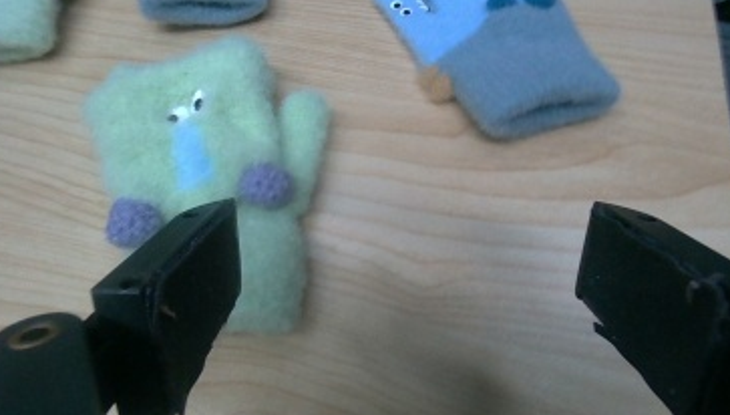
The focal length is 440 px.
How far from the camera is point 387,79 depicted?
0.187m

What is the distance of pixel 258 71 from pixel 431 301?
10.2 cm

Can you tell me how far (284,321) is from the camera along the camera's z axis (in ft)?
0.425

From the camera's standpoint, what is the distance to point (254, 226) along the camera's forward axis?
0.138 m

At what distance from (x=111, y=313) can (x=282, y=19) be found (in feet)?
0.597

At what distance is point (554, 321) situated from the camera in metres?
0.134

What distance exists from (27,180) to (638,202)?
0.759 ft

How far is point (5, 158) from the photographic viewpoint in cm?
17.9

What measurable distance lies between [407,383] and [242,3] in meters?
0.174

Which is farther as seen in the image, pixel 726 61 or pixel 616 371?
pixel 726 61

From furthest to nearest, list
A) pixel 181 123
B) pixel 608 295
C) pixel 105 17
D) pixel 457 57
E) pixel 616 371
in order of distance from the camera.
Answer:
1. pixel 105 17
2. pixel 457 57
3. pixel 181 123
4. pixel 616 371
5. pixel 608 295

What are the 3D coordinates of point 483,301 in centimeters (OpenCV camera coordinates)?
(3.8, 3.0, 13.9)

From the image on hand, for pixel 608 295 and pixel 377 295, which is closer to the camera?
pixel 608 295

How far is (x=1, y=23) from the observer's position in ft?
0.637

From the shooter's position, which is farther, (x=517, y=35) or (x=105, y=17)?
(x=105, y=17)

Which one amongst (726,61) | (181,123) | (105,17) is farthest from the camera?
(726,61)

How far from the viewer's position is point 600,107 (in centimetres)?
16.2

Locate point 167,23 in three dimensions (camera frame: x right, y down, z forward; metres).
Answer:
(-0.097, -0.091, 0.214)

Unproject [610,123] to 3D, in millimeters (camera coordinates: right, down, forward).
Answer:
(95, -32, 169)

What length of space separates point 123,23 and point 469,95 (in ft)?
0.579

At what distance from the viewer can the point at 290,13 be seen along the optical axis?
0.212 m

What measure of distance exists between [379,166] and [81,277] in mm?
112

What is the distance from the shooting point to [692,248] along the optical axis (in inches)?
2.82
